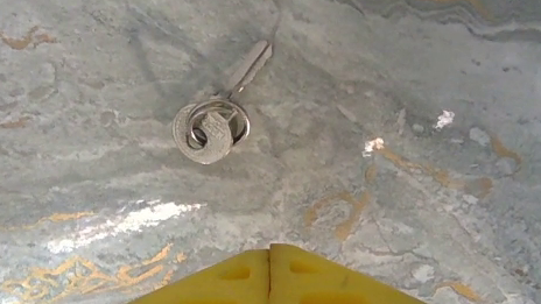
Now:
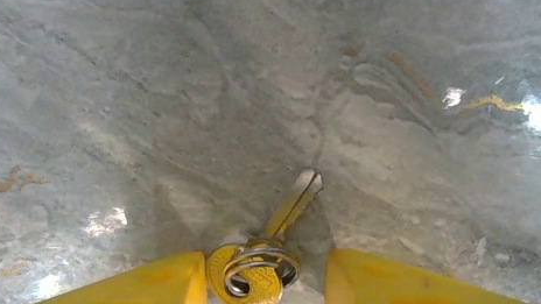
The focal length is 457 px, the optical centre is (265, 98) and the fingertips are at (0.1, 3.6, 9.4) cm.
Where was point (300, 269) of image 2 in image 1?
[255, 130]
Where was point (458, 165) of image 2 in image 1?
[383, 44]
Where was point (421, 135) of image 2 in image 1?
[354, 16]
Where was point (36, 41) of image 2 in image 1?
out of view
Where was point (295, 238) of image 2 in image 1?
[254, 101]
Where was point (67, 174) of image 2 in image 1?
[75, 35]
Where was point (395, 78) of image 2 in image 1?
out of view
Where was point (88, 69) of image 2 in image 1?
out of view
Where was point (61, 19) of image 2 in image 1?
out of view
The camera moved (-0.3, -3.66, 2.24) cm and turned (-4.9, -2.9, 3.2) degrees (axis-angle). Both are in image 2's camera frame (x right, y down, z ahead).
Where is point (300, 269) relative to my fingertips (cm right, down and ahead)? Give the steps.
Match in image 1: (255, 130)
Lens distortion: small
With the camera's turn undone = (255, 130) rotated by (4.9, 2.9, -3.2) degrees = (279, 91)
Disparity in y = 91 − 269 = -178 px
Pixels from centre = 91 − 98 = -7 px
Depth = (focal length × move down − pixels from centre × move ahead) / disparity = (457 × (-3.66) − (-7) × 2.24) / (-178) = (-1672.62 − (-15.68)) / (-178) = -1656.94 / (-178) = 9.3 cm
Right of the camera = (x − centre x) × depth / focal length = (300 − 265) × 9.3 / 457 = 0.7 cm
Down from the camera = (y − centre y) × depth / focal length = (269 − 98) × 9.3 / 457 = 3.5 cm
From the fingertips = (right, down, depth) − fingertips = (0.7, 3.5, 9.3) − (0.1, 3.6, 9.4) = (0.6, -0.1, -0.1) cm
If I closed now, would that point be between the fingertips? yes
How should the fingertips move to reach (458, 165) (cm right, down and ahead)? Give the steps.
Match in image 1: (383, 44)
Lens distortion: small
With the camera's turn undone = (383, 44) rotated by (4.9, 2.9, -3.2) degrees = (406, -5)
Disparity in y = -5 − 165 = -170 px
Pixels from centre = -5 − 98 = -103 px
Depth = (focal length × move down − pixels from centre × move ahead) / disparity = (457 × (-3.66) − (-103) × 2.24) / (-170) = (-1672.62 − (-230.72)) / (-170) = -1441.9 / (-170) = 8.5 cm
Right of the camera = (x − centre x) × depth / focal length = (458 − 265) × 8.5 / 457 = 3.6 cm
Down from the camera = (y − centre y) × depth / focal length = (165 − 98) × 8.5 / 457 = 1.2 cm
From the fingertips = (right, down, depth) − fingertips = (3.6, 1.2, 8.5) − (0.1, 3.6, 9.4) = (3.5, -2.4, -0.9) cm
If I closed now, would that point be between the fingertips? no
